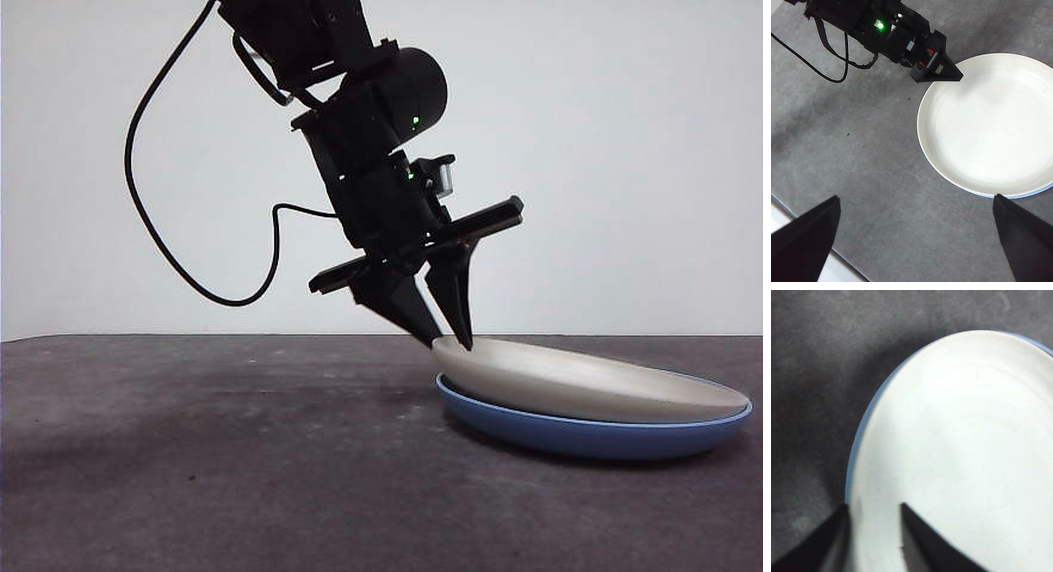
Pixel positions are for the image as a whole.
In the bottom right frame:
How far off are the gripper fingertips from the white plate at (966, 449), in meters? ~0.088 meters
